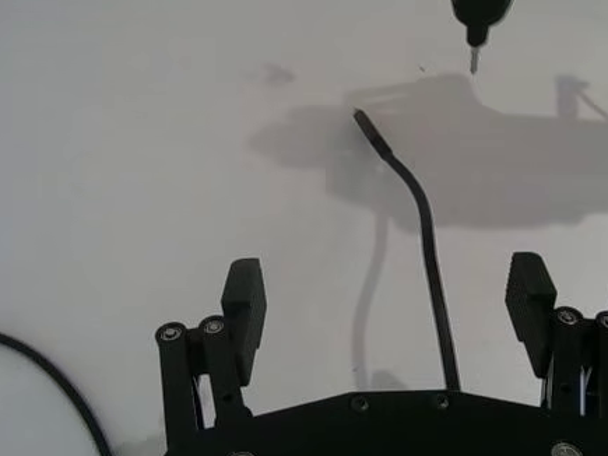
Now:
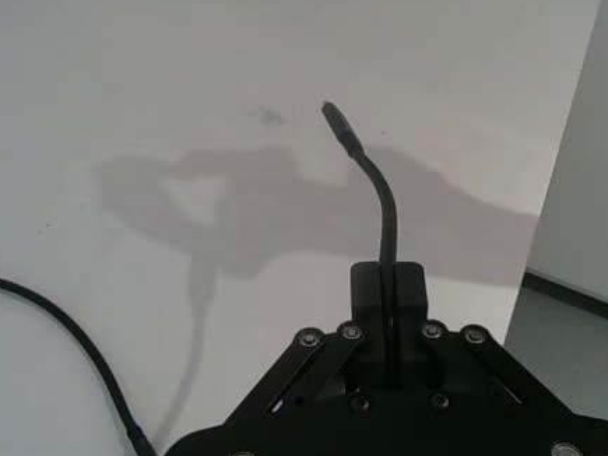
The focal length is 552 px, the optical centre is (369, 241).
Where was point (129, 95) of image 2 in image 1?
[118, 70]
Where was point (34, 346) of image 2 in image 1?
[17, 399]
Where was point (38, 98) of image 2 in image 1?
[20, 95]
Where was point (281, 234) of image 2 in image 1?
[297, 215]
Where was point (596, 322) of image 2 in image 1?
out of view
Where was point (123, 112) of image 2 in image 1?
[112, 92]
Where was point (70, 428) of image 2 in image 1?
out of view
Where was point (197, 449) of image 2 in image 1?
on the gripper
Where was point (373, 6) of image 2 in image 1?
out of view
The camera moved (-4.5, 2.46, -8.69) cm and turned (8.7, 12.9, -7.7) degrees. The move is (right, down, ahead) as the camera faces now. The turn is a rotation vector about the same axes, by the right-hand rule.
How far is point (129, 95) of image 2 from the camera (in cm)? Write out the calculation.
Match in image 1: (118, 70)
Lens distortion: small
With the camera's turn undone = (118, 70) rotated by (-8.7, -12.9, 7.7) degrees = (-13, 99)
Parallax in x = -13 - 129 = -142 px
Pixels from centre = -13 - 369 = -382 px
Depth = (focal length × move right - pixels from centre × move ahead) / parallax = (552 × (-4.5) - (-382) × (-8.69)) / (-142) = (-2484 - 3319.58) / (-142) = -5803.58 / (-142) = 40.9 cm
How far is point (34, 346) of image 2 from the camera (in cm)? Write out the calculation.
Match in image 1: (17, 399)
Lens distortion: small
With the camera's turn undone = (17, 399) rotated by (-8.7, -12.9, 7.7) degrees = (-253, 467)
Parallax in x = -253 - 34 = -287 px
Pixels from centre = -253 - 369 = -622 px
Depth = (focal length × move right - pixels from centre × move ahead) / parallax = (552 × (-4.5) - (-622) × (-8.69)) / (-287) = (-2484 - 5405.18) / (-287) = -7889.18 / (-287) = 27.5 cm
